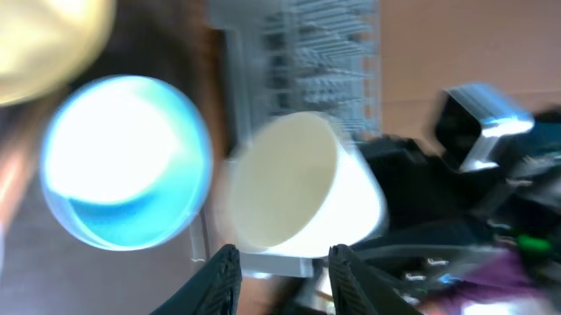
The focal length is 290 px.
the small white cup @ (314, 166) along-axis offset from fingertips	4.6 cm.
offset from gripper axis to the small white cup @ (314, 166)	1.5 cm right; 1.1 cm up.
sideways move to the light blue bowl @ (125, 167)	12.9 cm left.
